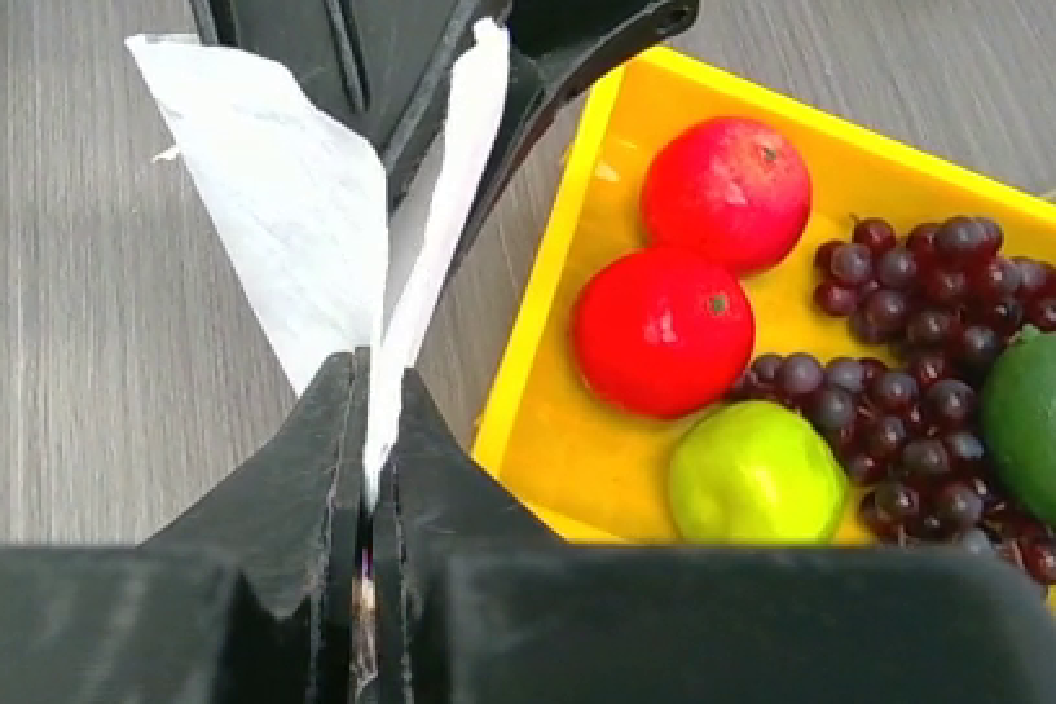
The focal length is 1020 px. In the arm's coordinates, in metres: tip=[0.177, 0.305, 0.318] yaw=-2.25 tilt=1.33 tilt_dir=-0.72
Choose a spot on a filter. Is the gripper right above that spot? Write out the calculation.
Filter: pixel (293, 200)
Spot straight below the gripper: (259, 620)
Offset right in the picture ≈ -0.012 m, ignoring height (the point only appears right of the landing spot because of the viewpoint)
Offset up in the picture ≈ 0.031 m
Picture right, in the arm's axes = (cos(yaw), sin(yaw)) = (cos(-2.25), sin(-2.25)) = (-0.628, -0.778)
Picture up, in the arm's axes = (-sin(yaw), cos(yaw)) = (0.778, -0.628)
Move = offset right × picture right + offset up × picture up = -0.012 × (-0.628, -0.778) + 0.031 × (0.778, -0.628) = (0.032, -0.010) m
New position = tip + move = (0.177, 0.305) + (0.032, -0.010) = (0.209, 0.295) m
Length of the move = √(0.032² + (-0.010)²) = 0.034 m
Lined up (within 0.02 m)? 0.034 ≥ 0.02, so no
